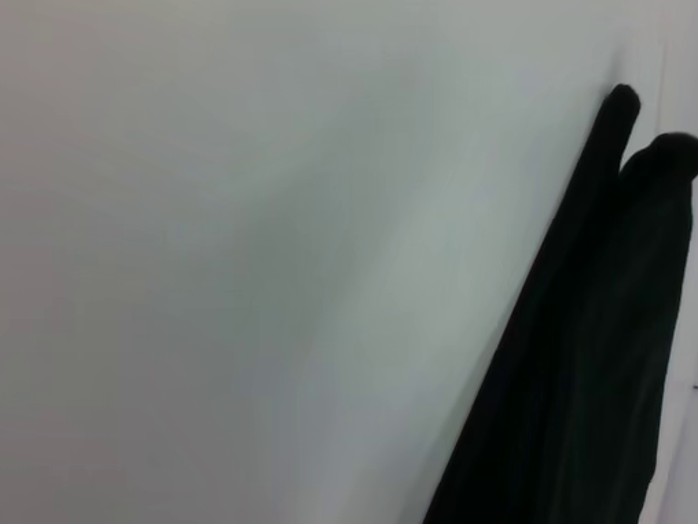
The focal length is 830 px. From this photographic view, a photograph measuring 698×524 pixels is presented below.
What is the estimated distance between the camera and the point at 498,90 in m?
0.19

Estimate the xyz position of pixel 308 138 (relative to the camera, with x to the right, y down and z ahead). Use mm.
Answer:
(-6, -17, 118)

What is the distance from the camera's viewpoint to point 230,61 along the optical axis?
0.319 feet

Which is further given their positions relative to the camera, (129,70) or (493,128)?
(493,128)

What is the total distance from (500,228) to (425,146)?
0.06 metres

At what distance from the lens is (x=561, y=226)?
262 mm

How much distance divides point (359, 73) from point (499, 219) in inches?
3.57

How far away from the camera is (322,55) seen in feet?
0.38

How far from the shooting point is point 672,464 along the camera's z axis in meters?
1.12

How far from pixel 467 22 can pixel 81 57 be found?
0.10 m

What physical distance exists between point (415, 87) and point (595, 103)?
157 millimetres

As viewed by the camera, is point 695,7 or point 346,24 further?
point 695,7

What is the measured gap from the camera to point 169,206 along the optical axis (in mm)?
92

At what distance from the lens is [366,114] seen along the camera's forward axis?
0.433 ft

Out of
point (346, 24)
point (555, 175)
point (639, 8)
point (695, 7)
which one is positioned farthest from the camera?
point (695, 7)

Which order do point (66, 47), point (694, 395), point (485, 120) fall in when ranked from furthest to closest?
point (694, 395), point (485, 120), point (66, 47)

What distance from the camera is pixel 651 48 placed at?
36.7cm

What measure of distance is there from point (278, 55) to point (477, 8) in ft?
0.25

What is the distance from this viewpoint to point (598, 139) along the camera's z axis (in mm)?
284

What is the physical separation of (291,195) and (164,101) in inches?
1.22

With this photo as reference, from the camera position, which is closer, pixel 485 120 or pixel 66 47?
pixel 66 47

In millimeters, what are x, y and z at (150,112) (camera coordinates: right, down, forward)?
(-20, -15, 86)

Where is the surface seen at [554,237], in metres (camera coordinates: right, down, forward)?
(0.062, -0.007, 0.258)
